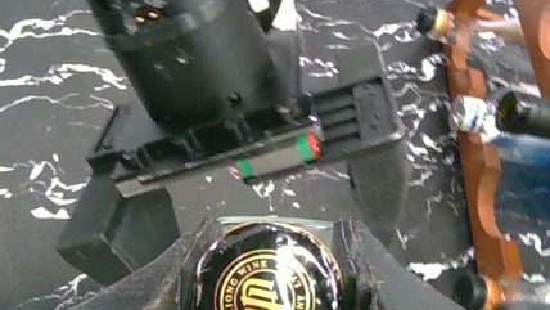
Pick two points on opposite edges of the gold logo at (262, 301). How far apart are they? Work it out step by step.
Physical span ≈ 1.9 cm
Opposite edges: (217, 301), (314, 301)
Span in the image = 314 - 217 = 97 px
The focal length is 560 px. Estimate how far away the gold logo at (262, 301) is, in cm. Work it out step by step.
Distance from the camera = focal length · physical span / span in the image = 560 · 1.9 / 97 = 11.0 cm
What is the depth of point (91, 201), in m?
0.234
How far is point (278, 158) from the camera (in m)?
0.203
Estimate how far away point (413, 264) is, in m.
0.448
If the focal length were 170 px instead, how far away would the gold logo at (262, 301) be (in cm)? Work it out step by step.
Distance from the camera = focal length · physical span / span in the image = 170 · 1.9 / 97 = 3.3 cm
